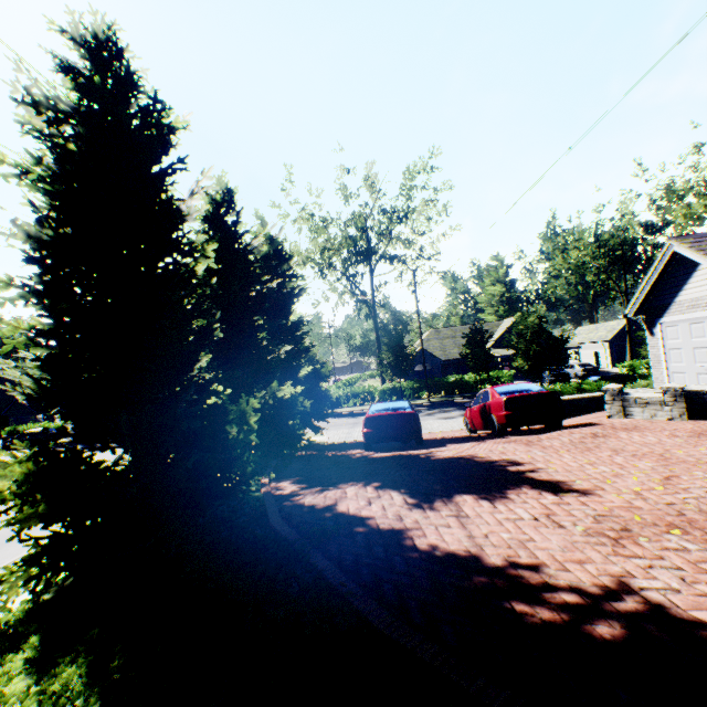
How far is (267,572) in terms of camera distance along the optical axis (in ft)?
13.0

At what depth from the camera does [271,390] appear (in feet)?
47.0

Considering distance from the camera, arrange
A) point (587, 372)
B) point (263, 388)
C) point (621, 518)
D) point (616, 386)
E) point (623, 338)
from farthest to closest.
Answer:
1. point (623, 338)
2. point (587, 372)
3. point (263, 388)
4. point (616, 386)
5. point (621, 518)

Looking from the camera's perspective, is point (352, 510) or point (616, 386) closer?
point (352, 510)

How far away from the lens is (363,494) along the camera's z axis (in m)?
6.54

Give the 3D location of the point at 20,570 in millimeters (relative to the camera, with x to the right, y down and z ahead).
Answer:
(-5804, 3783, 6160)

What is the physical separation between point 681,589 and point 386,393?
31852 mm

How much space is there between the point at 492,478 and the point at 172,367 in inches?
254

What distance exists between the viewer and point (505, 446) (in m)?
8.55

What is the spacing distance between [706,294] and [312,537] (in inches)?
603

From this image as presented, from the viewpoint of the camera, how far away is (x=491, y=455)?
7973 millimetres

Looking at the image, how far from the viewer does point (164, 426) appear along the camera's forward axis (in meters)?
6.25

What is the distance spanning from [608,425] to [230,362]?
11.6 metres

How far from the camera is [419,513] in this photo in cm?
546

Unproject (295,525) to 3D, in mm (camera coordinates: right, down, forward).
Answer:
(-913, 2703, 5562)

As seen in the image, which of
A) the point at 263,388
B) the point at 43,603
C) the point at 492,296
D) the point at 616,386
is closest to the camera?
the point at 43,603

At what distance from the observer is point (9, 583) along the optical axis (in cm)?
603

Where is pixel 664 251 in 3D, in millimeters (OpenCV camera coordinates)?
(11374, -3737, 12930)

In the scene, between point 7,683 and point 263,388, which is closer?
point 7,683

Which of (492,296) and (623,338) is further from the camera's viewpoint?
(492,296)

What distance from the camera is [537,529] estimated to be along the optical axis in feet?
14.9

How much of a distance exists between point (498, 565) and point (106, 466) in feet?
22.0

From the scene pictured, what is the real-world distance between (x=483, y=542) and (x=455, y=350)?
42.6 metres
